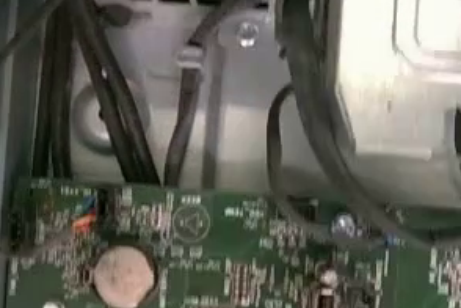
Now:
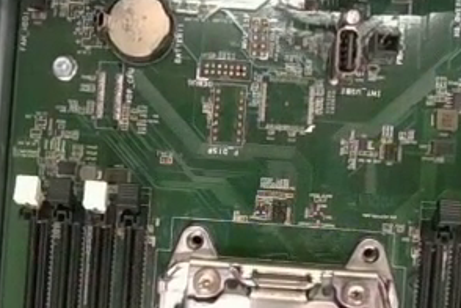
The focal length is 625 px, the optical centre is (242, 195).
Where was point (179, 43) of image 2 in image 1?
[163, 289]
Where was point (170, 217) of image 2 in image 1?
out of view
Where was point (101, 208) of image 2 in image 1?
out of view
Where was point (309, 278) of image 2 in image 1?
out of view
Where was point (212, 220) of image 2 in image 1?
out of view
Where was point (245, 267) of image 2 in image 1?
out of view
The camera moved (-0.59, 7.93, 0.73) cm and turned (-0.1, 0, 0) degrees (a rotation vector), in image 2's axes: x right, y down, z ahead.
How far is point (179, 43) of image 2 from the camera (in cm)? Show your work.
Match in image 1: (163, 289)
Lens distortion: small
Corrected for the turn = (163, 289) rotated by (0.1, 0, 0) degrees = (163, 288)
Parallax in y = 288 − 43 = 245 px
Pixels from centre = 288 − 195 = 93 px
Depth = (focal length × move down − pixels from centre × move ahead) ÷ parallax = (625 × 7.93 − 93 × 0.73) ÷ 245 = (4956.25 − 67.89) ÷ 245 = 4888.36 ÷ 245 = 20.0 cm
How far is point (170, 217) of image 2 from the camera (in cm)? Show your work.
Match in image 1: out of view, so can't triangulate
Estimated depth ≈ 19.9 cm
